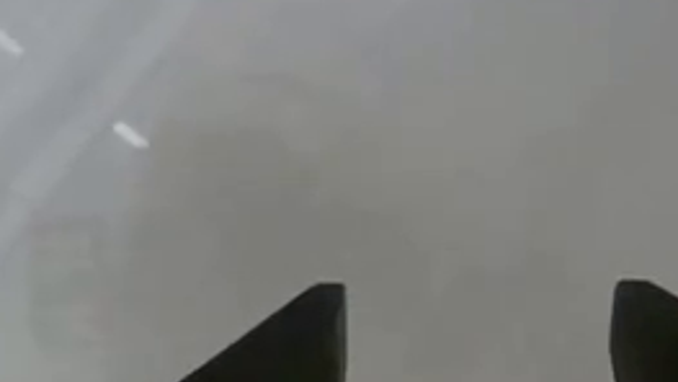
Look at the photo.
Query: Who's farther from the camera here, point column 395, row 261 or point column 656, row 329? Reply in plain English.
Result: Of the pair point column 395, row 261 and point column 656, row 329, the one farther out is point column 395, row 261.
Query: Tell me the distance from the viewpoint to point column 640, row 311. Answer in cm. Reply in plain English.
Result: Point column 640, row 311 lies at roughly 9.7cm from the camera.
Query: For the log: distance between point column 174, row 81 and point column 537, row 83 in cm? Reply in plain English.
Result: From point column 174, row 81 to point column 537, row 83 it is 9.3cm.
Query: Does the gap between the lens and point column 174, row 81 exceed 30cm? Yes or no?
Result: No
Query: How far from the camera would you say point column 403, row 285 is in cm? Reply in plain English.
Result: Seen from the camera, point column 403, row 285 lies at a depth of 21.3cm.
Query: From the camera, how far is point column 537, row 83 in cm? Reply in plain English.
Result: Measured from the camera, point column 537, row 83 is 21.7cm away.
Query: distance from camera to point column 81, row 236 in cm? Reply in plain English.
Result: The depth of point column 81, row 236 is 20.2cm.
